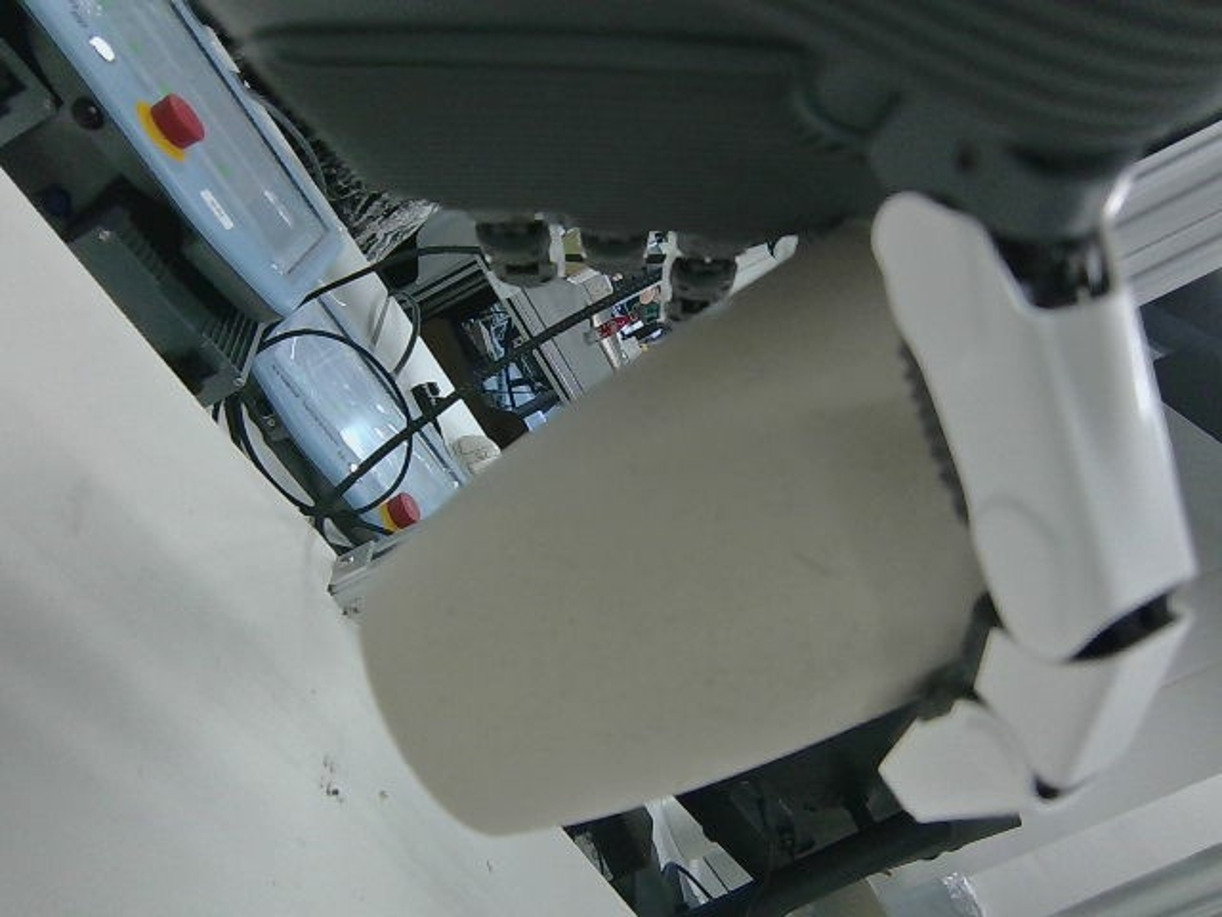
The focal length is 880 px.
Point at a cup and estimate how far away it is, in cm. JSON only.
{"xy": [669, 612], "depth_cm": 11.1}
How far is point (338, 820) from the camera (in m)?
0.40
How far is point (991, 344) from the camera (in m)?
0.07
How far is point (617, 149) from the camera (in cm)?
8.2
